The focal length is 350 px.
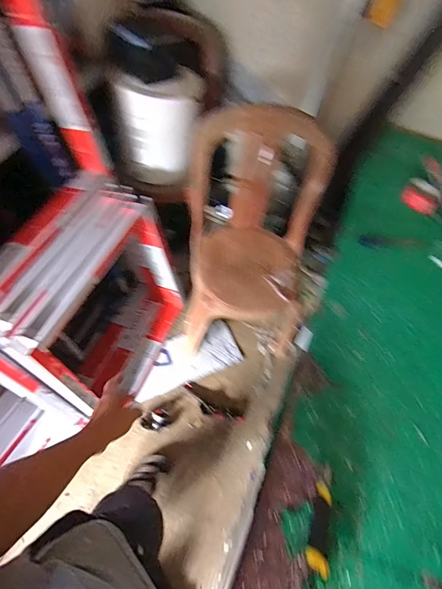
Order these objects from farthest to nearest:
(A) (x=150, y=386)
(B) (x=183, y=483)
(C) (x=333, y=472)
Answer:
(A) (x=150, y=386), (B) (x=183, y=483), (C) (x=333, y=472)

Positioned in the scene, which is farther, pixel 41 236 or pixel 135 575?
pixel 41 236

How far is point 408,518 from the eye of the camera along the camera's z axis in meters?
0.673

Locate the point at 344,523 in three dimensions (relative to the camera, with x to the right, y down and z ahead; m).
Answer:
(0.231, 0.427, 0.659)

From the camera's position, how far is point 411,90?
113.3cm

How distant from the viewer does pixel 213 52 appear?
1313mm

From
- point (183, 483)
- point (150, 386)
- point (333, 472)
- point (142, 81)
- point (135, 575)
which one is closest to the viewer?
point (135, 575)

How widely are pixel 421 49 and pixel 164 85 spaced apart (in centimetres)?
79.0

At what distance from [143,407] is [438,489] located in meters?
0.951

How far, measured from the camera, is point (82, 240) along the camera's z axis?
3.317 ft

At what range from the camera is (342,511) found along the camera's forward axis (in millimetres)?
668

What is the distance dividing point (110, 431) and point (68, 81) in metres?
0.869

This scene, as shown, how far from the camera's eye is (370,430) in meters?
0.756

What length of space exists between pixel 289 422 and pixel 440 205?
0.890 meters

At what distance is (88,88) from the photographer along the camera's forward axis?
120.7 centimetres

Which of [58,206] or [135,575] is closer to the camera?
[135,575]

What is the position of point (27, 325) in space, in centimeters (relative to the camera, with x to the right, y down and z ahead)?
(-47.6, 7.7, 87.1)

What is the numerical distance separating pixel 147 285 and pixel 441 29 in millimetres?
1291

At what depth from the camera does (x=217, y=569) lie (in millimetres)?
1107

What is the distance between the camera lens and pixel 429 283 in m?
1.008

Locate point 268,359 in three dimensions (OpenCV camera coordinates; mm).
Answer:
(200, 273, 1490)

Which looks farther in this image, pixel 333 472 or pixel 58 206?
pixel 58 206

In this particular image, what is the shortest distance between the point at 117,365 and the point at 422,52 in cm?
144.0
